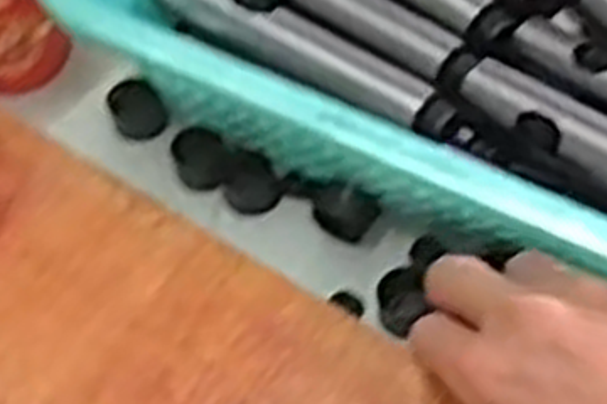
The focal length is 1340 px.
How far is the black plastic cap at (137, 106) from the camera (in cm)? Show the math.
Opposite edges: (122, 80), (152, 140)
Physical size ≈ 3.0 cm
Size in the image = sqrt((152 - 122)^2 + (140 - 80)^2) = 67 px
Depth = focal length * physical size / size in the image = 1340 * 3.0 / 67 = 60.0 cm
